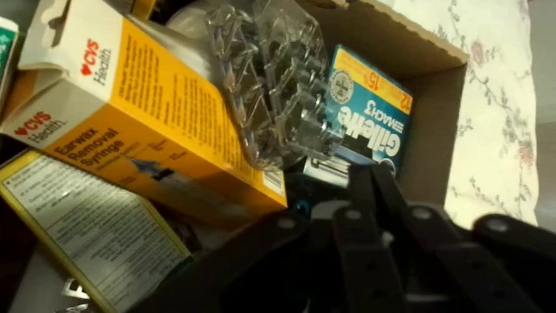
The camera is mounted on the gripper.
* **the teal Gillette pack near (370, 107) depth value (cm):** 29.0
* **shallower of the orange-and-white earwax syringe box near (154, 127) and the spot at pixel (231, 76):** orange-and-white earwax syringe box near (154, 127)
* **distance camera to the spot at pixel (449, 114) (cm):** 29.7
